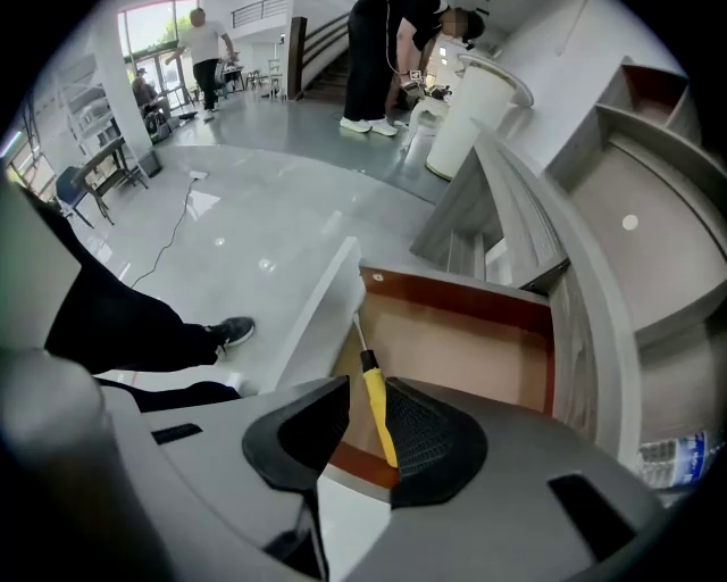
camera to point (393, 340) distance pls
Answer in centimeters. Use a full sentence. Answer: The photo places point (393, 340) at a depth of 18.6 centimetres.
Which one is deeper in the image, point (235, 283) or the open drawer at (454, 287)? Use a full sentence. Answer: Of the open drawer at (454, 287) and point (235, 283), the one with the larger depth is point (235, 283).
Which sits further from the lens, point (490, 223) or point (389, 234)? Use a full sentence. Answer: Out of point (389, 234) and point (490, 223), the one further from the camera is point (389, 234).
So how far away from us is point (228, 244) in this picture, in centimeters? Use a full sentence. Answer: The distance between the lens and point (228, 244) is 79.8 centimetres.
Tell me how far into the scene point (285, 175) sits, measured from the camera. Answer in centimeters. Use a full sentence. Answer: From the lens, point (285, 175) is about 89.1 centimetres away.
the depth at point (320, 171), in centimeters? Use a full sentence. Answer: Along the camera's viewing axis, point (320, 171) is 82.4 centimetres out.
